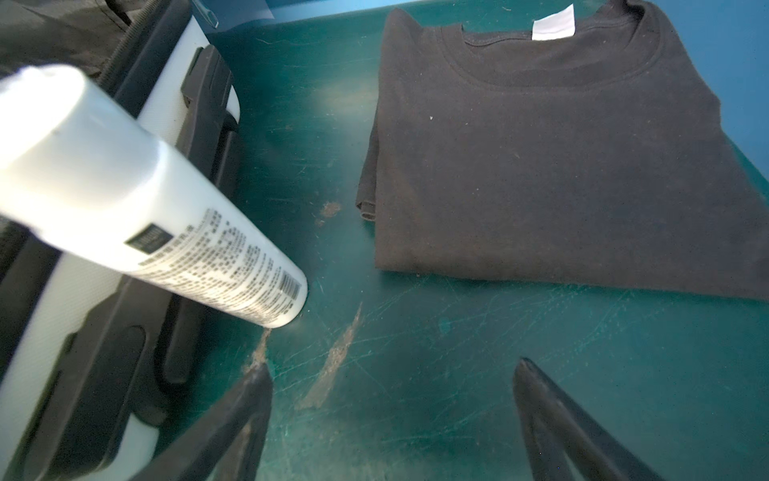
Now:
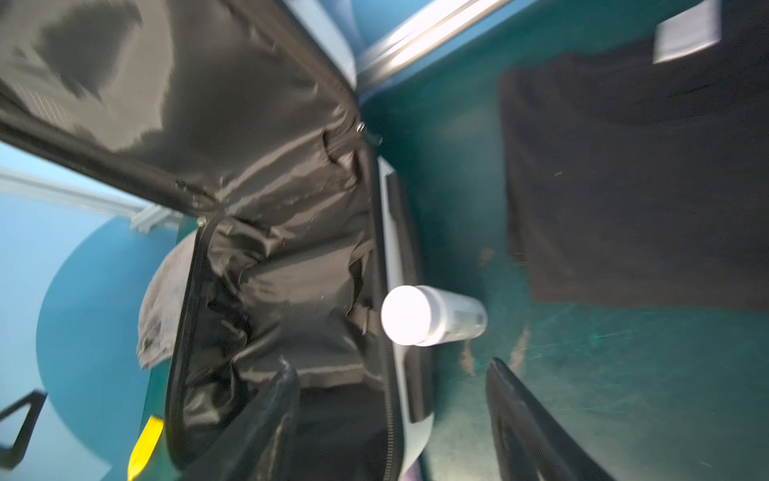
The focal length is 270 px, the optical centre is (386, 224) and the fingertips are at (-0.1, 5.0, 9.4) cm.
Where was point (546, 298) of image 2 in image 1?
[392, 257]
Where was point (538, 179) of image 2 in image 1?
[408, 117]
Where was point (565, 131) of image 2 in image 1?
[444, 79]
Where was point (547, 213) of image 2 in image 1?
[412, 152]
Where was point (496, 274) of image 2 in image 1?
[336, 236]
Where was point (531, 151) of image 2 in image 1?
[406, 90]
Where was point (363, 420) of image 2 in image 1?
out of view
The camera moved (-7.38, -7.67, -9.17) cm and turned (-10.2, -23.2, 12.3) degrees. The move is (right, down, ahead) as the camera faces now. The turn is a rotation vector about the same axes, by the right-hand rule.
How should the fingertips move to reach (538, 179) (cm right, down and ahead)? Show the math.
Same point in image 1: (408, 117)
Lens distortion: small
With the camera's turn undone = (408, 117) rotated by (10.2, 23.2, -12.3) degrees = (500, 24)
Parallax in y = 24 - 179 = -155 px
Pixels from centre = 24 - 224 = -200 px
Depth = (focal length · move down - pixels from centre · move ahead) / parallax = (270 · (-7.67) - (-200) · (-9.17)) / (-155) = (-2070.9 - 1834) / (-155) = -3904.9 / (-155) = 25.2 cm
Right of the camera ≈ 14.2 cm
Down from the camera ≈ -3.9 cm
Offset = (right, down, depth) - fingertips = (14.2, -3.9, 25.2) - (-0.1, 5.0, 9.4) = (14.3, -8.9, 15.8) cm
If I closed now, would that point be between the fingertips? no
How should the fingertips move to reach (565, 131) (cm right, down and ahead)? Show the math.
Same point in image 1: (444, 79)
Lens distortion: small
With the camera's turn undone = (444, 79) rotated by (10.2, 23.2, -12.3) degrees = (542, -53)
Parallax in y = -53 - 131 = -184 px
Pixels from centre = -53 - 224 = -277 px
Depth = (focal length · move down - pixels from centre · move ahead) / parallax = (270 · (-7.67) - (-277) · (-9.17)) / (-184) = (-2070.9 - 2540.09) / (-184) = -4610.99 / (-184) = 25.1 cm
Right of the camera ≈ 16.7 cm
Down from the camera ≈ -8.1 cm
Offset = (right, down, depth) - fingertips = (16.7, -8.1, 25.1) - (-0.1, 5.0, 9.4) = (16.8, -13.1, 15.7) cm
If I closed now, would that point be between the fingertips? no
